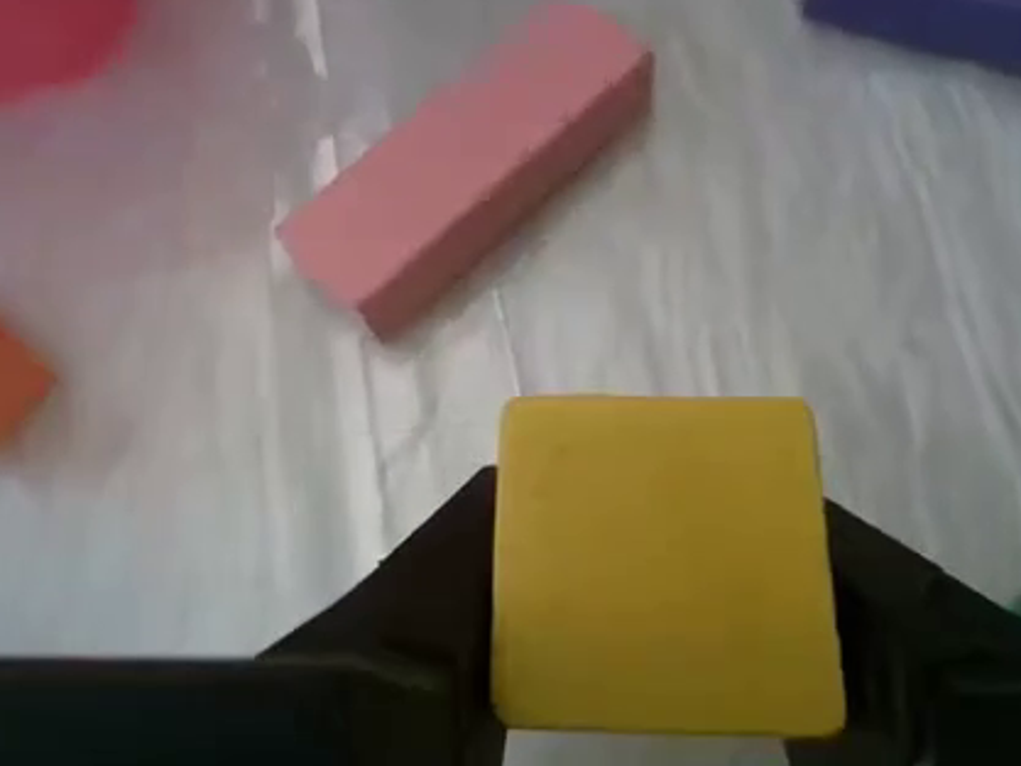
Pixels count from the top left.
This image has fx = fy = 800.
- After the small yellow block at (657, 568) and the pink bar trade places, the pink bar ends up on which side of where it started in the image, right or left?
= right
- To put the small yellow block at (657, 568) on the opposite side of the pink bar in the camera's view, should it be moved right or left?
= left
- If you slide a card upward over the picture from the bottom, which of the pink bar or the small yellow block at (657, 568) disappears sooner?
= the small yellow block
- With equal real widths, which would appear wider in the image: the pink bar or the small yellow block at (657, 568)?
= the small yellow block
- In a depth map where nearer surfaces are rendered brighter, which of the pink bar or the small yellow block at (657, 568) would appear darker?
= the pink bar
